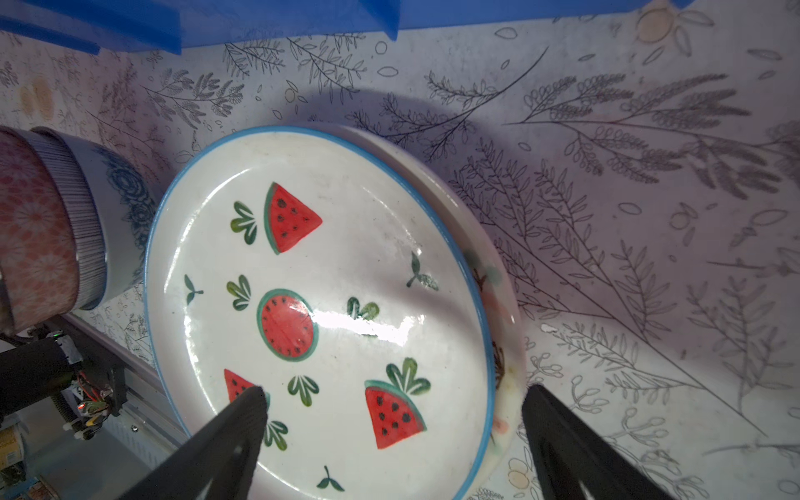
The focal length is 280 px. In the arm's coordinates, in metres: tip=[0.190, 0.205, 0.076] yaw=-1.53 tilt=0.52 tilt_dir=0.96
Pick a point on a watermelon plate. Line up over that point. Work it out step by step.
Watermelon plate: pixel (320, 303)
Spot straight below the gripper: (426, 348)
Error right in the image ≈ -0.058 m
Error up in the image ≈ 0.012 m
Image right, in the arm's axes = (cos(yaw), sin(yaw)) = (cos(-1.53), sin(-1.53)) = (0.041, -0.999)
Image up, in the arm's axes = (-sin(yaw), cos(yaw)) = (0.999, 0.041)
Move = error right × image right + error up × image up = -0.058 × (0.041, -0.999) + 0.012 × (0.999, 0.041) = (0.010, 0.058) m
Goal = tip + move = (0.190, 0.205) + (0.010, 0.058) = (0.200, 0.263) m
Length of the move = √(0.010² + 0.058²) = 0.059 m
Lined up before moving (within 0.02 m)? 0.059 ≥ 0.02, so no
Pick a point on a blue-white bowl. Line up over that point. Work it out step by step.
Blue-white bowl: pixel (125, 217)
Spot straight below the gripper: (426, 348)
Error right in the image ≈ -0.198 m
Error up in the image ≈ 0.051 m
Image right, in the arm's axes = (cos(yaw), sin(yaw)) = (cos(-1.53), sin(-1.53)) = (0.041, -0.999)
Image up, in the arm's axes = (-sin(yaw), cos(yaw)) = (0.999, 0.041)
Move = error right × image right + error up × image up = -0.198 × (0.041, -0.999) + 0.051 × (0.999, 0.041) = (0.043, 0.200) m
Goal = tip + move = (0.190, 0.205) + (0.043, 0.200) = (0.233, 0.405) m
Length of the move = √(0.043² + 0.200²) = 0.205 m
Lined up before moving (within 0.02 m)? 0.205 ≥ 0.02, so no
